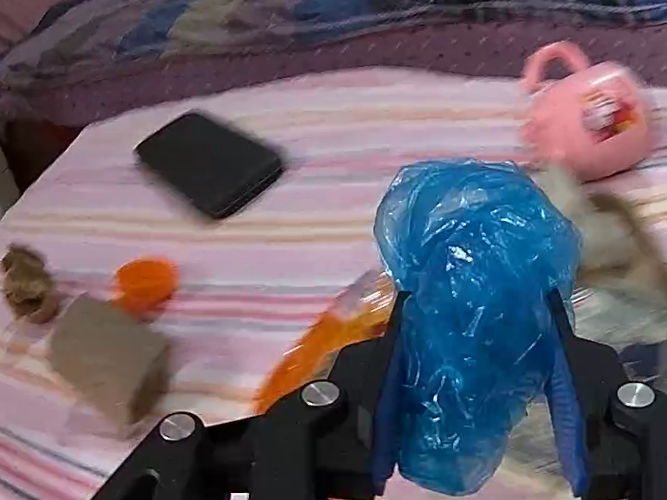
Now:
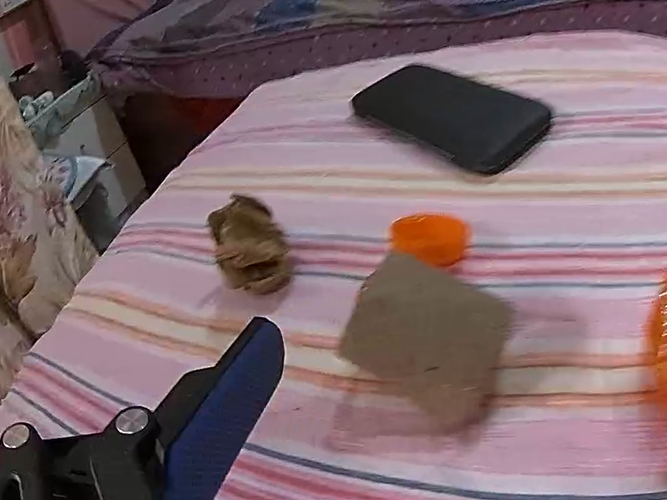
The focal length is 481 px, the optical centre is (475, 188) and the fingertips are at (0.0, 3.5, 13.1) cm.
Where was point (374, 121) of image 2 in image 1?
[149, 167]
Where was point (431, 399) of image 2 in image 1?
[108, 411]
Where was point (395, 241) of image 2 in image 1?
[120, 283]
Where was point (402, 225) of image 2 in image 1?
[125, 270]
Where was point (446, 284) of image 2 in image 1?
[115, 322]
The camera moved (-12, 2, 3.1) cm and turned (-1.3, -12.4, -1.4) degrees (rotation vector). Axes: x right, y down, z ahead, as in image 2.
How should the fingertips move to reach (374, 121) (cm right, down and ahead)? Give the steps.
In image 1: (149, 167)
Lens distortion: too large to triangulate
Depth ~ 35.7 cm
Right of the camera ~ -7.7 cm
Down from the camera ~ -5.1 cm
From the fingertips = (right, down, depth) - fingertips = (-7.7, -5.1, 35.7) - (0.0, 3.5, 13.1) = (-7.7, -8.6, 22.6) cm
Would the fingertips close on that exact spot? no
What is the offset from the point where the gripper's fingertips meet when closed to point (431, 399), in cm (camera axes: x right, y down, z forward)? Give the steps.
In image 1: (108, 411)
Lens distortion: too large to triangulate
Depth ~ 16.0 cm
Right of the camera ~ -1.6 cm
Down from the camera ~ 7.6 cm
From the fingertips = (right, down, depth) - fingertips = (-1.6, 7.6, 16.0) - (0.0, 3.5, 13.1) = (-1.6, 4.1, 2.9) cm
Would the fingertips close on that exact spot? no
